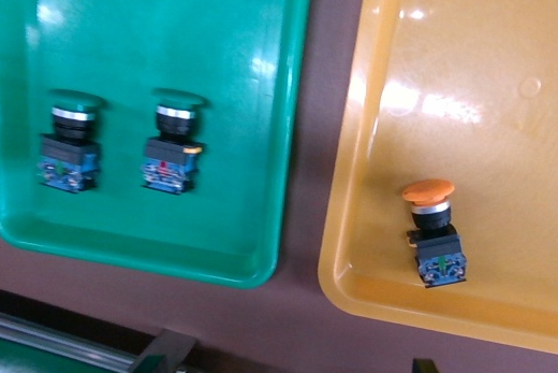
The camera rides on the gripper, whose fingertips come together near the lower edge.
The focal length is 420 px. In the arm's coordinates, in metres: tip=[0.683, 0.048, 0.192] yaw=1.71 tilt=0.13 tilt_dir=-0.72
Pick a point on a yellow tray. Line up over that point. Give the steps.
Yellow tray: pixel (508, 75)
Going straight down, the gripper lands at: (327, 250)
Error right in the picture ~ 0.136 m
Error up in the picture ~ 0.132 m
Picture right, in the arm's axes = (cos(yaw), sin(yaw)) = (cos(1.71), sin(1.71)) = (-0.139, 0.990)
Picture up, in the arm's axes = (-sin(yaw), cos(yaw)) = (-0.990, -0.139)
Move = error right * picture right + error up * picture up = 0.136 * (-0.139, 0.990) + 0.132 * (-0.990, -0.139) = (-0.150, 0.116) m
Goal = tip + move = (0.683, 0.048) + (-0.150, 0.116) = (0.533, 0.164) m
Distance to move = sqrt((-0.150)**2 + 0.116**2) = 0.190 m
Lined up already (within 0.02 m)? 0.190 >= 0.02, so no
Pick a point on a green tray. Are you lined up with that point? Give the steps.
Green tray: pixel (112, 28)
Going straight down, the gripper lands at: (327, 250)
Error right in the picture ~ -0.173 m
Error up in the picture ~ 0.175 m
Picture right, in the arm's axes = (cos(yaw), sin(yaw)) = (cos(1.71), sin(1.71)) = (-0.139, 0.990)
Picture up, in the arm's axes = (-sin(yaw), cos(yaw)) = (-0.990, -0.139)
Move = error right * picture right + error up * picture up = -0.173 * (-0.139, 0.990) + 0.175 * (-0.990, -0.139) = (-0.149, -0.196) m
Goal = tip + move = (0.683, 0.048) + (-0.149, -0.196) = (0.534, -0.148) m
Distance to move = sqrt((-0.149)**2 + (-0.196)**2) = 0.246 m
Lined up (within 0.02 m)? 0.246 >= 0.02, so no
